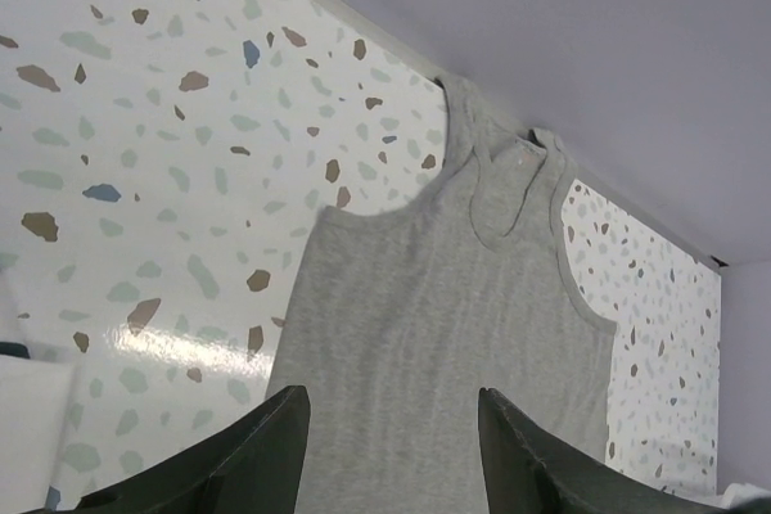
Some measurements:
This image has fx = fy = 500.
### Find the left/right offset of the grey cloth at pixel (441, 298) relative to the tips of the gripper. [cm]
Just about 3 cm to the right.

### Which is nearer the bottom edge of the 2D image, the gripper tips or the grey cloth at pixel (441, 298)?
The gripper tips are closer to the bottom edge than the grey cloth at pixel (441, 298).

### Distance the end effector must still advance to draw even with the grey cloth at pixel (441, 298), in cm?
Close to 24 cm.

